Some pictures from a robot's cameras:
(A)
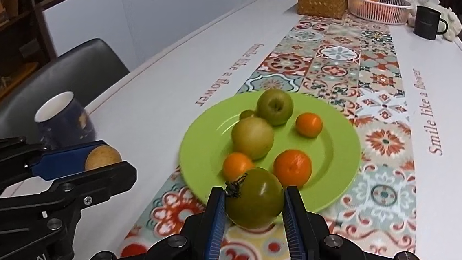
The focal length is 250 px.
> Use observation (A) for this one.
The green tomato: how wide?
2.6cm
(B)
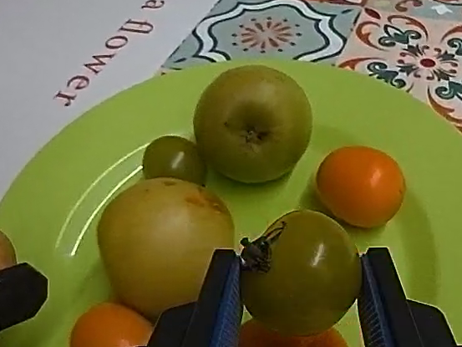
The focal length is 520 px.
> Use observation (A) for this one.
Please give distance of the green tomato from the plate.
20.7cm
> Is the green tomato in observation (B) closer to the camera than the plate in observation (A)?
yes
